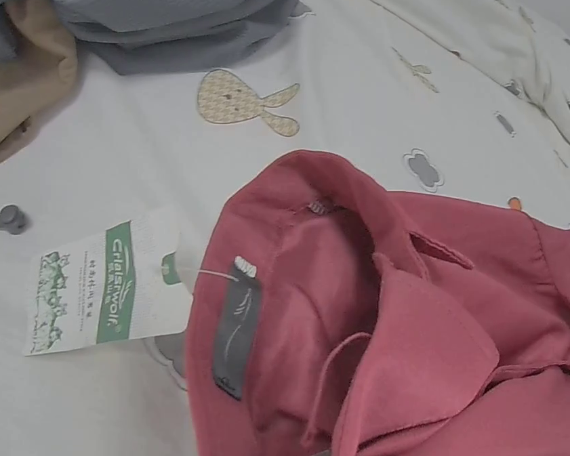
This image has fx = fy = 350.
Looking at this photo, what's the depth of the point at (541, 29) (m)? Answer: 0.817 m
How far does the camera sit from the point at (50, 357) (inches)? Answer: 5.4 in
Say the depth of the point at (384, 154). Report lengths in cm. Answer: 29.2 cm
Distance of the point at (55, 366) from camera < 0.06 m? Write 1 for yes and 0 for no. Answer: 0
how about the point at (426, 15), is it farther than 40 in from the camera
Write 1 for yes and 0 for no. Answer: 0
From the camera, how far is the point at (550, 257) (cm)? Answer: 24.1 cm
